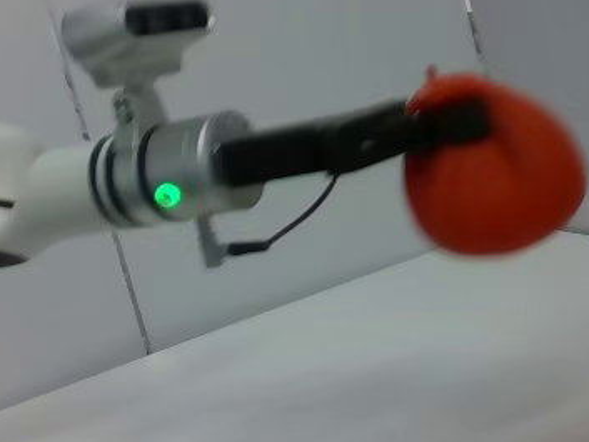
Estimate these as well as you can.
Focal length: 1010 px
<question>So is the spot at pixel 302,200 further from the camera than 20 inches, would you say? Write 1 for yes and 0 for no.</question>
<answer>1</answer>
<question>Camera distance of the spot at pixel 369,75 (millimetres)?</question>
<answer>About 989 millimetres.</answer>
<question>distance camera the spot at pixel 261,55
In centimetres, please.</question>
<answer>About 94.9 centimetres.</answer>
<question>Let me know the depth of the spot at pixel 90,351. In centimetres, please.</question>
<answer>About 92.5 centimetres.</answer>
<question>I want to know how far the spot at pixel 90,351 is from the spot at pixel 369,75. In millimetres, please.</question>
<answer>About 371 millimetres.</answer>
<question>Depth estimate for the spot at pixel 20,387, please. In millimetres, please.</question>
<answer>About 903 millimetres.</answer>
